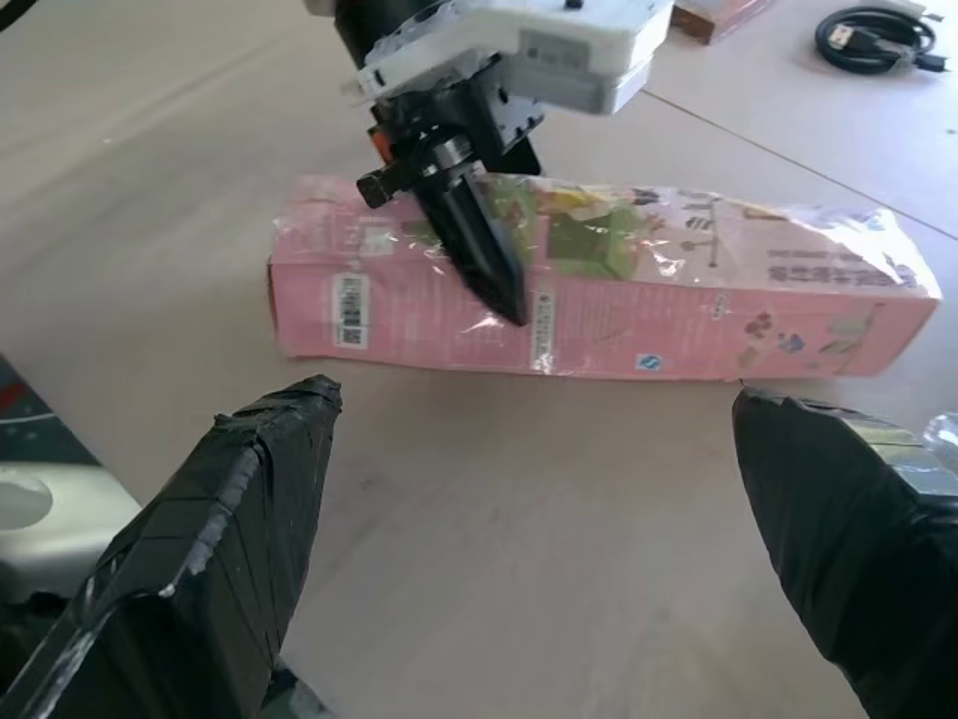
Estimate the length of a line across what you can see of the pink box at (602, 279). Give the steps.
Actual size: about 24.2 cm
Endpoints: (272, 259), (940, 300)
Size in pixels = sqrt((940 - 272)^2 + (300 - 259)^2) = 669 px
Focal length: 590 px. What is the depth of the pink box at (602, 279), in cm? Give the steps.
Depth = focal length * actual size / size in pixels = 590 * 24.2 / 669 = 21.3 cm
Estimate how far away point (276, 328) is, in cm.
23.7
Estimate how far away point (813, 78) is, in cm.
36.9
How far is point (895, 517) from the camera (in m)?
0.06
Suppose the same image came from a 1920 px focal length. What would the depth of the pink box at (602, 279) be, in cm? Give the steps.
Depth = focal length * actual size / size in pixels = 1920 * 24.2 / 669 = 69.5 cm
